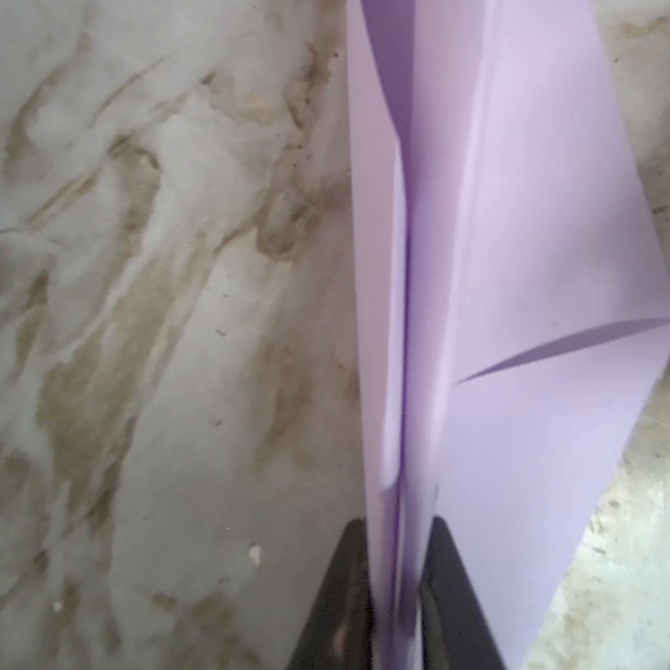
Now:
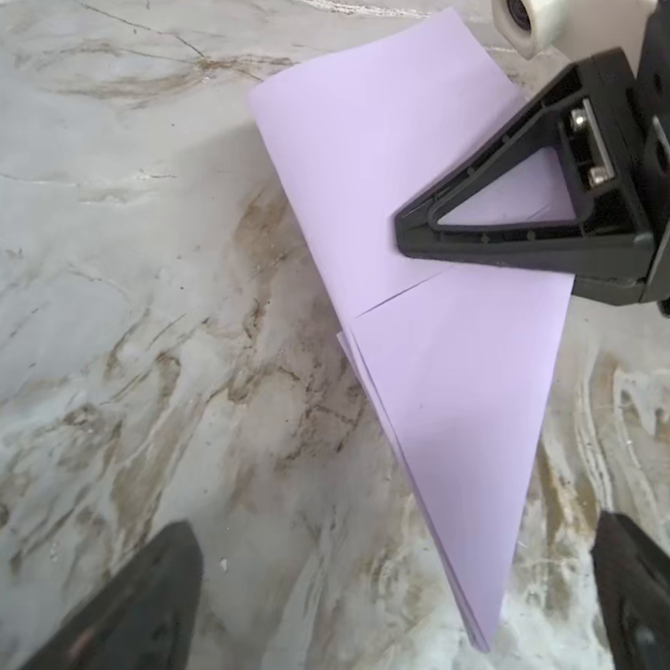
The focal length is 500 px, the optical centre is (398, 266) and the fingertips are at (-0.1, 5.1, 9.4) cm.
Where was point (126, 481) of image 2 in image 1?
[65, 392]
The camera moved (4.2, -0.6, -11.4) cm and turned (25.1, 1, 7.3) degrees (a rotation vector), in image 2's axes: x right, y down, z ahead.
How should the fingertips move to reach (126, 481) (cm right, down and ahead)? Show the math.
In image 1: (65, 392)
Lens distortion: small
Without the rotation = (65, 392) rotated by (-25.1, -1, -7.3) degrees = (-3, 740)
Disparity in y = 740 - 481 = 259 px
Pixels from centre = 740 - 266 = 474 px
Depth = (focal length × move down - pixels from centre × move ahead) / disparity = (500 × (-0.6) - 474 × (-11.4)) / 259 = (-300 - (-5403.6)) / 259 = 5103.6 / 259 = 19.7 cm
Right of the camera ≈ -10.7 cm
Down from the camera ≈ 7.9 cm
Offset = (right, down, depth) - fingertips = (-10.7, 7.9, 19.7) - (-0.1, 5.1, 9.4) = (-10.6, 2.8, 10.3) cm
Between the fingers? no
